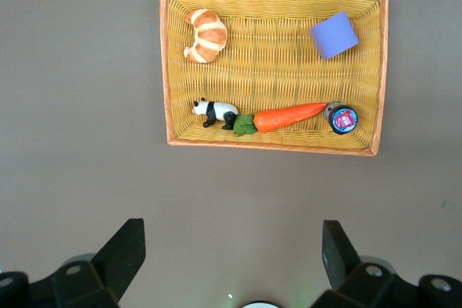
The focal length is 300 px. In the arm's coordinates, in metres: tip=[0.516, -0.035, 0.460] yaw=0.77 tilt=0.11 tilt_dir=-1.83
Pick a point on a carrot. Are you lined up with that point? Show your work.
Carrot: at (268, 120)
Spot straight below the gripper: (267, 123)
Offset right in the picture ~ 0.002 m
Offset up in the picture ~ 0.006 m
Picture right, in the arm's axes = (cos(yaw), sin(yaw)) = (cos(0.77), sin(0.77)) = (0.718, 0.696)
Picture up, in the arm's axes = (-sin(yaw), cos(yaw)) = (-0.696, 0.718)
Move = offset right * picture right + offset up * picture up = 0.002 * (0.718, 0.696) + 0.006 * (-0.696, 0.718) = (-0.003, 0.006) m
Target = tip + move = (0.516, -0.035) + (-0.003, 0.006) = (0.513, -0.029) m
Distance to move = sqrt((-0.003)**2 + 0.006**2) = 0.007 m
Lined up (within 0.02 m)? 0.007 < 0.02, so yes
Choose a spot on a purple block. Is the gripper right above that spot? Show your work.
Purple block: at (334, 36)
Spot straight below the gripper: (267, 123)
Offset right in the picture ~ 0.119 m
Offset up in the picture ~ 0.157 m
Picture right, in the arm's axes = (cos(yaw), sin(yaw)) = (cos(0.77), sin(0.77)) = (0.718, 0.696)
Picture up, in the arm's axes = (-sin(yaw), cos(yaw)) = (-0.696, 0.718)
Move = offset right * picture right + offset up * picture up = 0.119 * (0.718, 0.696) + 0.157 * (-0.696, 0.718) = (-0.024, 0.196) m
Target = tip + move = (0.516, -0.035) + (-0.024, 0.196) = (0.492, 0.161) m
Distance to move = sqrt((-0.024)**2 + 0.196**2) = 0.197 m
Lined up (within 0.02 m)? 0.197 >= 0.02, so no
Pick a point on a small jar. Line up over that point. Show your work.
Small jar: at (341, 116)
Spot straight below the gripper: (267, 123)
Offset right in the picture ~ 0.128 m
Offset up in the picture ~ 0.020 m
Picture right, in the arm's axes = (cos(yaw), sin(yaw)) = (cos(0.77), sin(0.77)) = (0.718, 0.696)
Picture up, in the arm's axes = (-sin(yaw), cos(yaw)) = (-0.696, 0.718)
Move = offset right * picture right + offset up * picture up = 0.128 * (0.718, 0.696) + 0.020 * (-0.696, 0.718) = (0.078, 0.103) m
Target = tip + move = (0.516, -0.035) + (0.078, 0.103) = (0.594, 0.068) m
Distance to move = sqrt(0.078**2 + 0.103**2) = 0.129 m
Lined up already (within 0.02 m)? 0.129 >= 0.02, so no
